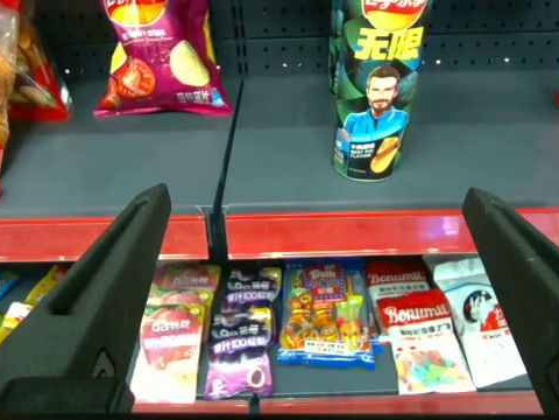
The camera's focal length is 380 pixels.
- Can you tell how far the spot at pixel (382, 26) is from the camera? Roughly is fine.
- About 11 in.
- The spot at pixel (382, 26) to the spot at pixel (29, 50), how far? Roughly is fine.
- About 16 in.
- Depth of the spot at pixel (29, 50) from the viewer? Roughly is fine.
- About 18 in.
- the depth at the spot at pixel (387, 194)? Roughly is fine.
- About 13 in.
- What is the distance between the camera and the spot at pixel (276, 386)? Roughly is fine.
- About 24 in.
- Between the spot at pixel (257, 291) and the spot at pixel (528, 184), how far is it? Roughly is fine.
- About 20 in.
- In the actual world, the spot at pixel (387, 194) is how far from the spot at pixel (276, 386)? Roughly is fine.
- About 16 in.
